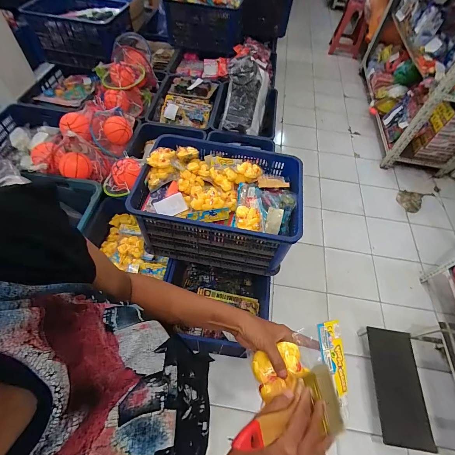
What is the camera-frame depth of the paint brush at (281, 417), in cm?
31.9
